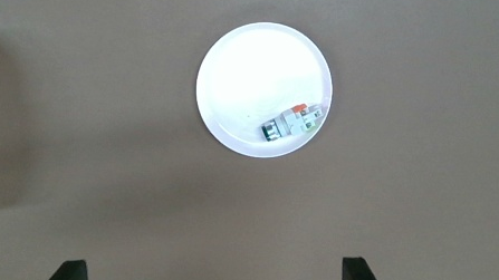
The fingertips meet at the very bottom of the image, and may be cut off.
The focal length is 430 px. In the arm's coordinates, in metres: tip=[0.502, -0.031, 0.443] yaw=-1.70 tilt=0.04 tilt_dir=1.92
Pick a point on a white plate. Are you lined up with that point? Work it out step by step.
White plate: pixel (265, 69)
Spot straight below the gripper: (245, 109)
Error right in the image: about 0.028 m
Error up in the image: about 0.055 m
Image right, in the arm's axes = (cos(yaw), sin(yaw)) = (cos(-1.70), sin(-1.70)) = (-0.129, -0.992)
Image up, in the arm's axes = (-sin(yaw), cos(yaw)) = (0.992, -0.129)
Move = error right * image right + error up * image up = 0.028 * (-0.129, -0.992) + 0.055 * (0.992, -0.129) = (0.051, -0.035) m
New position = tip + move = (0.502, -0.031) + (0.051, -0.035) = (0.553, -0.066) m
Distance to move = sqrt(0.051^2 + (-0.035)^2) = 0.062 m
Lined up (within 0.02 m)? 0.062 >= 0.02, so no
